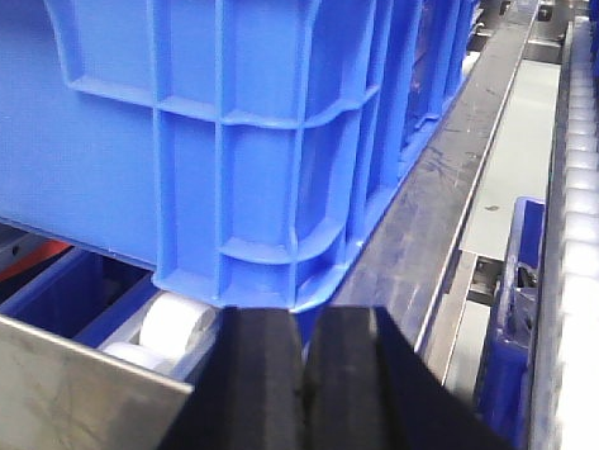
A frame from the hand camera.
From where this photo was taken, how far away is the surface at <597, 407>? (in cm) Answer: Roughly 25.4cm from the viewpoint.
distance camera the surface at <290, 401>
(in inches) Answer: 3.4in, roughly.
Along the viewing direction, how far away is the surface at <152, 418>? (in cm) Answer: Roughly 21.0cm.
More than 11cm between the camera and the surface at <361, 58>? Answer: yes
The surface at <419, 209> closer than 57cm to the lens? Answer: yes
